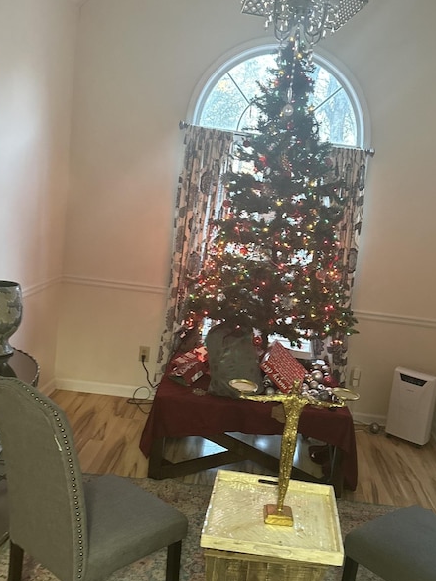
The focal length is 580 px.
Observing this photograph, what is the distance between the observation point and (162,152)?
177 inches

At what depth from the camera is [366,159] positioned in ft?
14.3

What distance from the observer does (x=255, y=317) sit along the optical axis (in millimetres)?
3811

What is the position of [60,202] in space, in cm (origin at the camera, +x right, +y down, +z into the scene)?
(-117, -66, 443)

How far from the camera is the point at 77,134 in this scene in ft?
14.7

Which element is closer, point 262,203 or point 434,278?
point 262,203

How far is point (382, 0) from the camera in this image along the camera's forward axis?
4231 mm

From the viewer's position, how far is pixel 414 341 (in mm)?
4602

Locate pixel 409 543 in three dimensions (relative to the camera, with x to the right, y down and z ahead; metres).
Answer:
(0.74, 0.98, 2.20)

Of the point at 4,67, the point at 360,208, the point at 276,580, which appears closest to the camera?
the point at 276,580

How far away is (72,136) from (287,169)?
175 cm

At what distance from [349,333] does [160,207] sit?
178 centimetres

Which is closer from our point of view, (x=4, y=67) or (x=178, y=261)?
(x=4, y=67)

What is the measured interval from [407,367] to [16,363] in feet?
10.0

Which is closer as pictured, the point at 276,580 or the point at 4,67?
the point at 276,580

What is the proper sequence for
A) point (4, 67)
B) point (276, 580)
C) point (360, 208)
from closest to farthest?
point (276, 580) → point (4, 67) → point (360, 208)

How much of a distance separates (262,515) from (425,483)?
218cm

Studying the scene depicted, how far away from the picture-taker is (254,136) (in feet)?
12.5

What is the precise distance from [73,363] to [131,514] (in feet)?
8.97

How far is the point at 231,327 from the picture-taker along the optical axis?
12.4 ft

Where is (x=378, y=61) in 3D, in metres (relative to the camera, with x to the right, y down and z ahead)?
(1.21, -1.72, 4.31)

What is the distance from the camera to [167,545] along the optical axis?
2266 millimetres

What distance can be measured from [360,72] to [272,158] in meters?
1.21
